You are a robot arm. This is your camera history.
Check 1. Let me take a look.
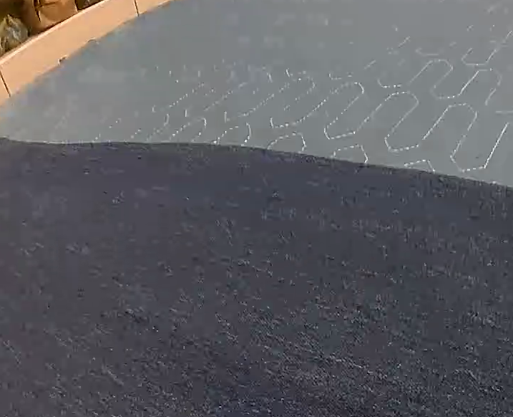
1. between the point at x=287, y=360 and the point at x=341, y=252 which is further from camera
The point at x=341, y=252 is further away.
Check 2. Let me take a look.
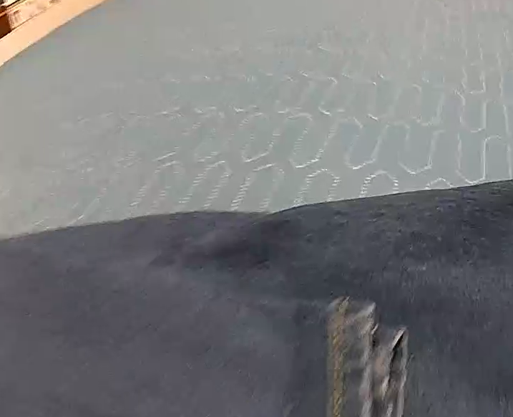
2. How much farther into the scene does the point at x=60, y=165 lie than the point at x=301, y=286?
Something like 13.7 cm.
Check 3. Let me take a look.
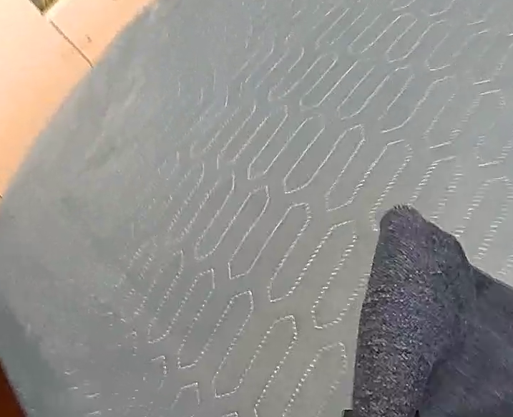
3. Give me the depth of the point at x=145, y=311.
29.8 cm.
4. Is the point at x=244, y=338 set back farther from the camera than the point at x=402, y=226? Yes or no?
yes
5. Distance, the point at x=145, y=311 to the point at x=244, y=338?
About 8.5 cm apart.
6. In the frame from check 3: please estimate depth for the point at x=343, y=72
Around 32.8 cm.
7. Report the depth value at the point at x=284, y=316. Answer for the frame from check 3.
About 24.8 cm.
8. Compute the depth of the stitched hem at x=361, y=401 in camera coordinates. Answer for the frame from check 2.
15.0 cm, roughly.
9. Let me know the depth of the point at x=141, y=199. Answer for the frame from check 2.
Close to 27.3 cm.
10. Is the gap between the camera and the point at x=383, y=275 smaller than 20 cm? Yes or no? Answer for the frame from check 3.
yes
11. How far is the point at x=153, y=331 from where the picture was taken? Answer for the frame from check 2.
It's 19.4 cm away.
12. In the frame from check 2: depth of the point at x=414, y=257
Roughly 19.7 cm from the viewpoint.
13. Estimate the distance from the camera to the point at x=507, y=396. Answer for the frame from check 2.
Somewhere near 13.8 cm.
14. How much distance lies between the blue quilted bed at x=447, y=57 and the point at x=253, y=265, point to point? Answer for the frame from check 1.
22.4 cm or so.
